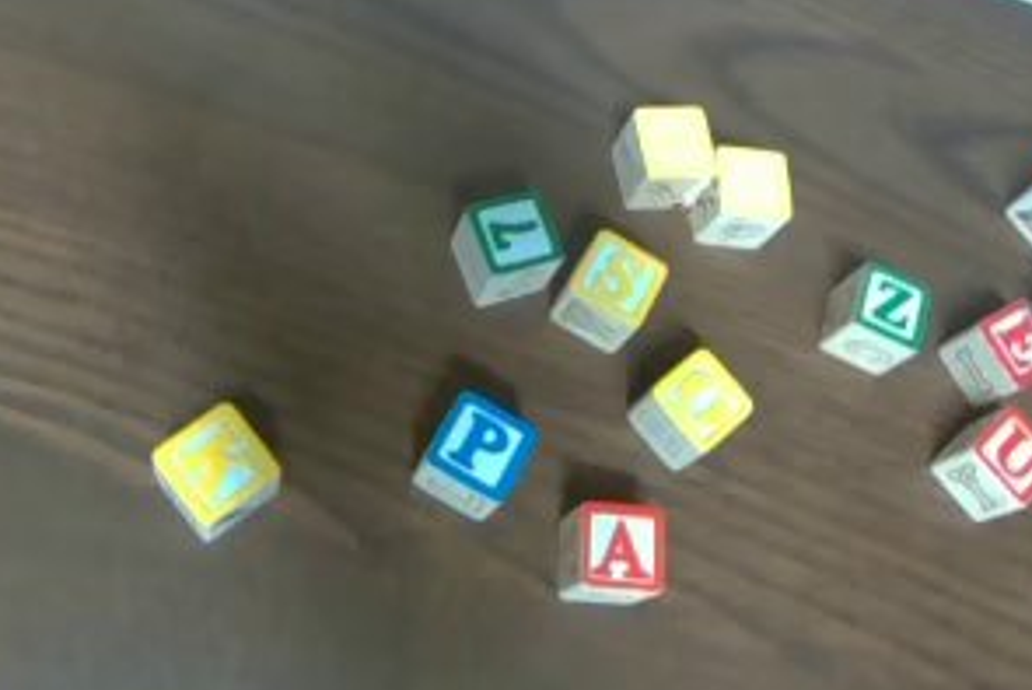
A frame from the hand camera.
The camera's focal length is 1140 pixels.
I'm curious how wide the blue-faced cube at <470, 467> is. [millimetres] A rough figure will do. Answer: The width across the blue-faced cube at <470, 467> works out to 32 mm.
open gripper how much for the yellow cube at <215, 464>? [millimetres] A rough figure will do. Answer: Measured across, the yellow cube at <215, 464> comes to 32 mm.
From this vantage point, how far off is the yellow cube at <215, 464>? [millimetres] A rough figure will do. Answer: The yellow cube at <215, 464> is at a depth of 361 mm.
